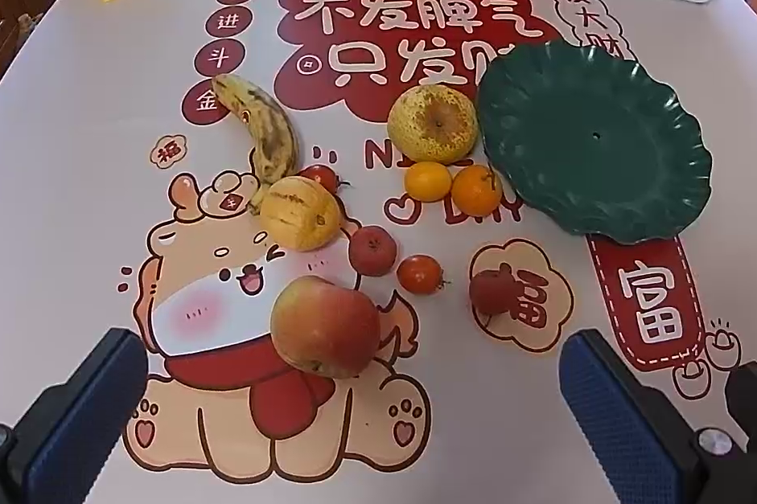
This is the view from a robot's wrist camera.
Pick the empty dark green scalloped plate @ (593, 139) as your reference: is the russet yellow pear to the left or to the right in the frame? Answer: left
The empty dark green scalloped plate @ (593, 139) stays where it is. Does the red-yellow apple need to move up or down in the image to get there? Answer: up
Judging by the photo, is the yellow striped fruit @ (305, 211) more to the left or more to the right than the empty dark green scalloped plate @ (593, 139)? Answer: left
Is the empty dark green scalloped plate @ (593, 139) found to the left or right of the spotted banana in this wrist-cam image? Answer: right
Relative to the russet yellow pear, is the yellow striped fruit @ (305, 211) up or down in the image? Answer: down
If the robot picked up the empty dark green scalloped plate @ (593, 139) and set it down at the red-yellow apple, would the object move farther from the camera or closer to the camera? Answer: closer
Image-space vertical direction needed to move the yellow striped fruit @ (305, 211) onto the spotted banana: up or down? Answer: up
